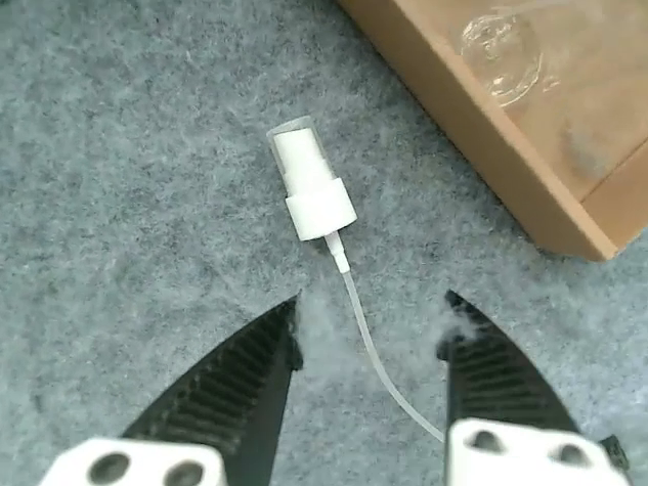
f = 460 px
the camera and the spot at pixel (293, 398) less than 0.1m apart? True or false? false
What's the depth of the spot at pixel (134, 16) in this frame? The depth is 0.164m.
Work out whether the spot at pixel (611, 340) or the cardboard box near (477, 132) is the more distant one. That would be the spot at pixel (611, 340).
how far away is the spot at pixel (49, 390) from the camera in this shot Depth: 0.176m.
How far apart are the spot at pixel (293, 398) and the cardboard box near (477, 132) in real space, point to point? Approximately 0.125m.
